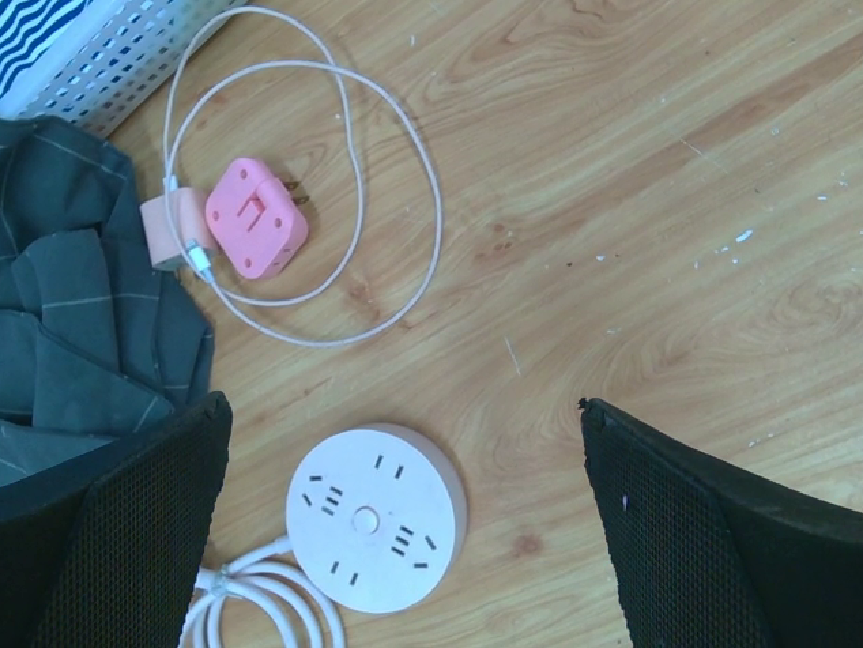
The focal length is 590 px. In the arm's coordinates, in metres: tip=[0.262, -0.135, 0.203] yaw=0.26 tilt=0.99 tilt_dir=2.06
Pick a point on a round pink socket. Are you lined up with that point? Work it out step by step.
Round pink socket: pixel (255, 222)
Going straight down, the gripper lands at: (517, 389)
Error right in the image ≈ -0.156 m
Error up in the image ≈ 0.097 m
Image right, in the arm's axes = (cos(yaw), sin(yaw)) = (cos(0.26), sin(0.26)) = (0.966, 0.257)
Image up, in the arm's axes = (-sin(yaw), cos(yaw)) = (-0.257, 0.966)
Move = error right · image right + error up · image up = -0.156 · (0.966, 0.257) + 0.097 · (-0.257, 0.966) = (-0.176, 0.054) m
New position = tip + move = (0.262, -0.135) + (-0.176, 0.054) = (0.086, -0.081) m
Distance to move = √((-0.176)² + 0.054²) = 0.184 m
Lined up (within 0.02 m)? 0.184 ≥ 0.02, so no
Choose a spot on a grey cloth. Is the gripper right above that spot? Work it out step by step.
Grey cloth: pixel (10, 335)
Going straight down, the gripper lands at: (517, 389)
Error right in the image ≈ -0.312 m
Error up in the image ≈ 0.025 m
Image right, in the arm's axes = (cos(yaw), sin(yaw)) = (cos(0.26), sin(0.26)) = (0.966, 0.257)
Image up, in the arm's axes = (-sin(yaw), cos(yaw)) = (-0.257, 0.966)
Move = error right · image right + error up · image up = -0.312 · (0.966, 0.257) + 0.025 · (-0.257, 0.966) = (-0.308, -0.056) m
New position = tip + move = (0.262, -0.135) + (-0.308, -0.056) = (-0.046, -0.191) m
Distance to move = √((-0.308)² + (-0.056)²) = 0.313 m
Lined up (within 0.02 m)? 0.313 ≥ 0.02, so no
